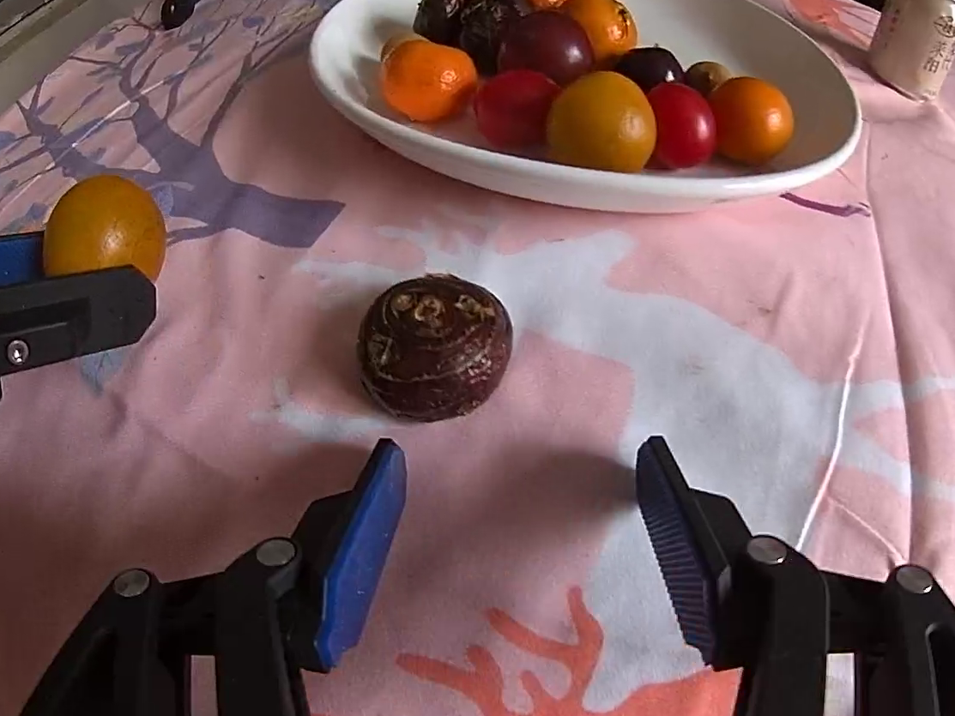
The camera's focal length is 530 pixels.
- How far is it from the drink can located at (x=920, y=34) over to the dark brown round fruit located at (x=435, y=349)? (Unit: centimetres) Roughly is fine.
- Roughly 38 centimetres in a straight line.
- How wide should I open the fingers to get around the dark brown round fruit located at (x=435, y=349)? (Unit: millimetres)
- 39 millimetres or so.
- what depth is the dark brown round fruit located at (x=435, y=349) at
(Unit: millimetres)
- The camera is 122 millimetres from the dark brown round fruit located at (x=435, y=349).
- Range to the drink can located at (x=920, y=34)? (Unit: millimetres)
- 249 millimetres or so.
